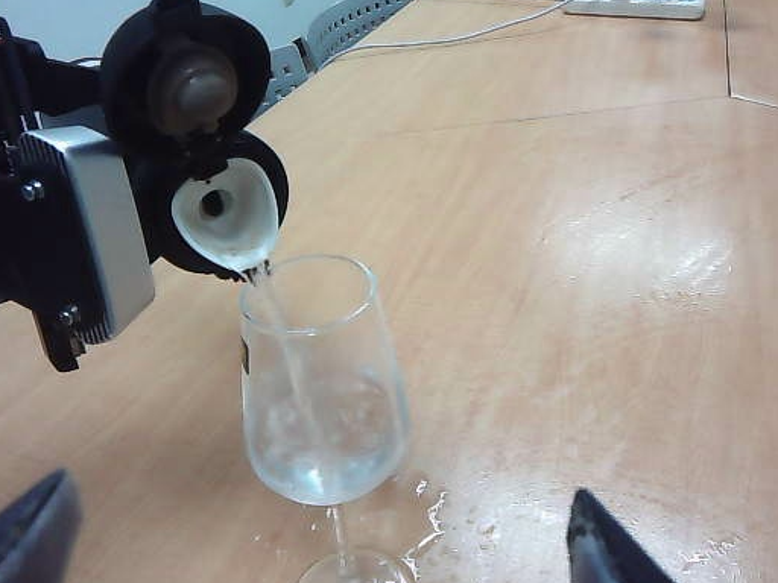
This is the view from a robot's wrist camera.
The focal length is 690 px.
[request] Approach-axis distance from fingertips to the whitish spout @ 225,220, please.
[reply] I'd say 18.2 cm.
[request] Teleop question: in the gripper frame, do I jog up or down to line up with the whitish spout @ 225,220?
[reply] It's down in the gripper's frame.
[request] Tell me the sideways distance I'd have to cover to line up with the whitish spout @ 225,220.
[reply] About 6.0 cm left.
